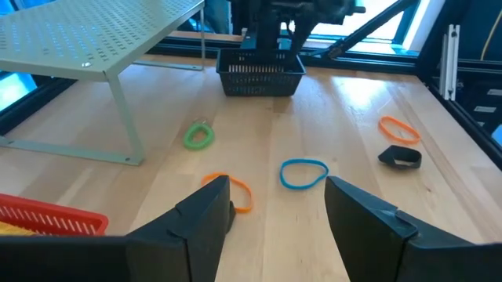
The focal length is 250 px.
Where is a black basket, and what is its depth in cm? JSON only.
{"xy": [255, 73], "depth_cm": 43.0}
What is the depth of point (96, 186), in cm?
30.0
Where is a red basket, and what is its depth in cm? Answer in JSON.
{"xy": [51, 219], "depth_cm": 21.6}
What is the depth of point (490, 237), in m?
0.273
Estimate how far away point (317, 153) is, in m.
0.363
